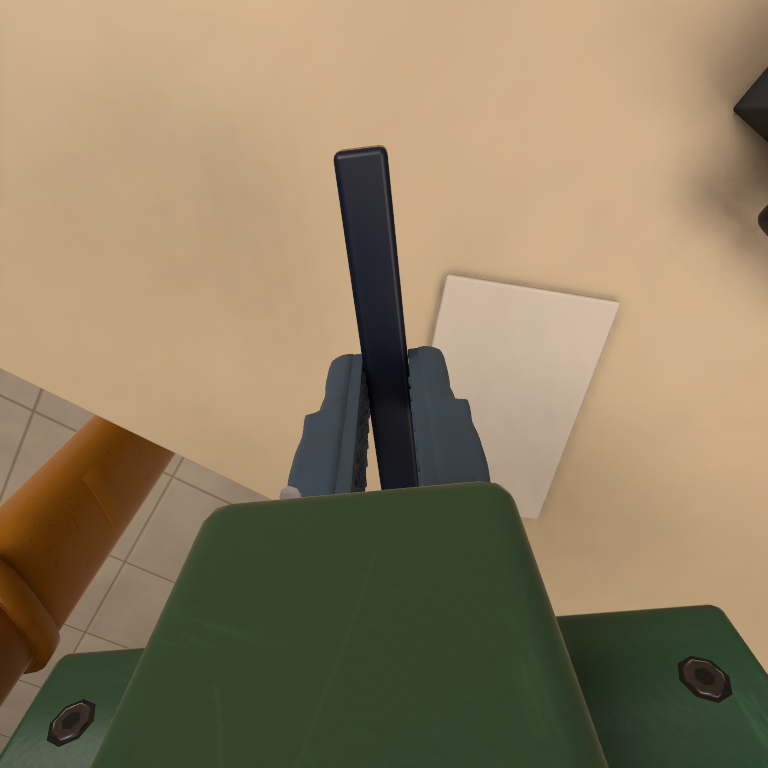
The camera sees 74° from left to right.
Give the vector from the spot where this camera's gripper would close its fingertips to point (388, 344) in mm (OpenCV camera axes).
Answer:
(0, -8, -17)

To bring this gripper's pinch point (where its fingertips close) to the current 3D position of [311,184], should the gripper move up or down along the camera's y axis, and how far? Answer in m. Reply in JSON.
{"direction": "up", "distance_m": 0.099}

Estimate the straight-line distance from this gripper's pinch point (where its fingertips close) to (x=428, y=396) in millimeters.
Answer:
38

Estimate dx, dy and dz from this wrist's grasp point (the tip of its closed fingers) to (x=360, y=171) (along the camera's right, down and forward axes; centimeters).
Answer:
(-0.7, -5.1, -4.0)

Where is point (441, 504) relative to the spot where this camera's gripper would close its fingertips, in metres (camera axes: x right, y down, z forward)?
(0.004, 0.015, -0.121)

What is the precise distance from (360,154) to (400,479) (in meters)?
0.103

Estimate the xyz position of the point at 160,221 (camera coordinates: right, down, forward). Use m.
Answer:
(-0.119, -0.086, 0.269)

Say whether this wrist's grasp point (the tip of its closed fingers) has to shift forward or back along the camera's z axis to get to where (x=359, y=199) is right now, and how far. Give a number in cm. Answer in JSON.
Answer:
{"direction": "back", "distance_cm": 3.6}

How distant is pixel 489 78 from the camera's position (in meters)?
0.238

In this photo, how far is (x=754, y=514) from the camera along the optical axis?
1.165 ft

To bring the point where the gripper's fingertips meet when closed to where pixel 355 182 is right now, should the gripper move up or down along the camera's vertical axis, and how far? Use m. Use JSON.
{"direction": "up", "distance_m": 0.048}

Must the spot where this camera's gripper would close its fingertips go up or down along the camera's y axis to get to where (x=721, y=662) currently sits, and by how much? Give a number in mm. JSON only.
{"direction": "down", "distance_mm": 33}

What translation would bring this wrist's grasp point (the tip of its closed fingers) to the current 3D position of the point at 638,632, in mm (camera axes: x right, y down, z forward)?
(27, 32, -112)

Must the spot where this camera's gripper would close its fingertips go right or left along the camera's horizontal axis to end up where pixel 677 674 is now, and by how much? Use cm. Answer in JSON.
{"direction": "right", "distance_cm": 2.9}

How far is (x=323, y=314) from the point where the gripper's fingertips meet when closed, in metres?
0.133

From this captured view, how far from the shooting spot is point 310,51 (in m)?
0.234

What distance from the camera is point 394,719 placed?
31 millimetres

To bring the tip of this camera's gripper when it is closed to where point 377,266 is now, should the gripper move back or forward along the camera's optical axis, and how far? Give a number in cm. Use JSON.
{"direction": "back", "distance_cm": 2.8}
